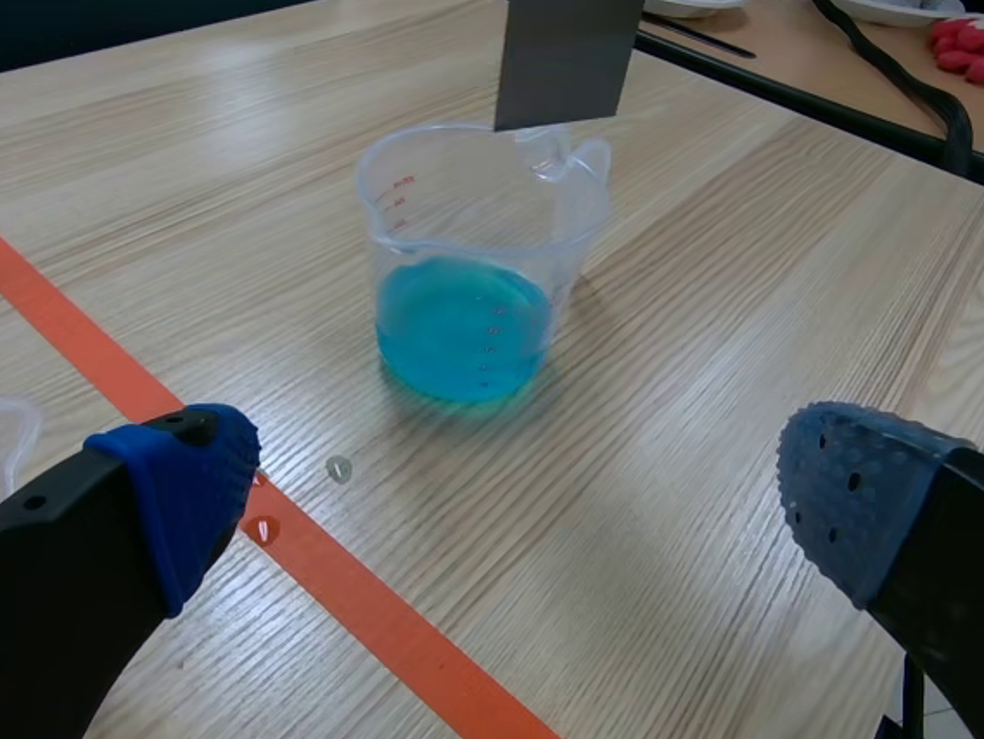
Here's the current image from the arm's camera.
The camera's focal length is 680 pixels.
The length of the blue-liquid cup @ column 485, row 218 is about 11.3 centimeters.
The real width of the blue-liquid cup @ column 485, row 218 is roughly 7.7 centimeters.
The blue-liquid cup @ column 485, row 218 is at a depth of 31.1 centimeters.
